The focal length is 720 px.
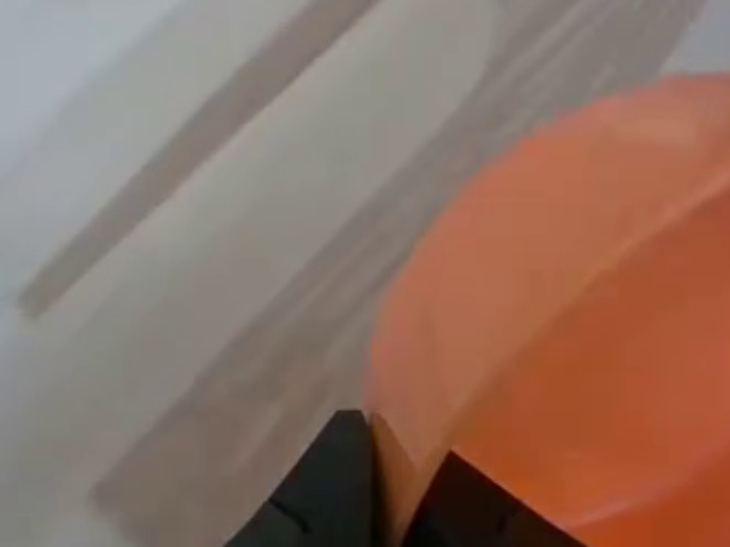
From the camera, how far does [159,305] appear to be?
20.1 centimetres

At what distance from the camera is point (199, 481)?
18.9 cm

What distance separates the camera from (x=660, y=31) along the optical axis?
277mm

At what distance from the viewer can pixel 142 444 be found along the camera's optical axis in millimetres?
188

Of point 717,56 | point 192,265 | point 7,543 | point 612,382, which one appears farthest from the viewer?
point 717,56

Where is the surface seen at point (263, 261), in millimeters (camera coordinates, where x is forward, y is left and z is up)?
(212, 30, 3)

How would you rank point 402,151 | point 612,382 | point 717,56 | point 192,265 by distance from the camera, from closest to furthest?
1. point 612,382
2. point 192,265
3. point 402,151
4. point 717,56

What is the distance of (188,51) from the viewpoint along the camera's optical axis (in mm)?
227

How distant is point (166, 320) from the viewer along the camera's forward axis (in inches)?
7.86

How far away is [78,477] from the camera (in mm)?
181

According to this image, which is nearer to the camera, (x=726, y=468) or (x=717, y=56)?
(x=726, y=468)

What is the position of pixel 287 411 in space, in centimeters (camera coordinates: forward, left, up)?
(20.1, 2.2, -3.9)

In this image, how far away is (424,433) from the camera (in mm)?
79

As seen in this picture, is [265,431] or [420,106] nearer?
[265,431]

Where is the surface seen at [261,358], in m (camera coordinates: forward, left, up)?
(0.203, 0.030, -0.024)

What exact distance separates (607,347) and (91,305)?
0.451ft

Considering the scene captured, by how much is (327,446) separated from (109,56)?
6.81 inches

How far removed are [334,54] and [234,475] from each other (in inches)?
5.43

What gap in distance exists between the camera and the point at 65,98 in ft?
0.696

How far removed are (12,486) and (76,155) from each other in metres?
0.095

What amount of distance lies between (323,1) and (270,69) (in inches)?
1.30

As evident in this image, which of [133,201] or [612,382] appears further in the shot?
[133,201]

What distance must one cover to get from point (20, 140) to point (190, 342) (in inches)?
3.08
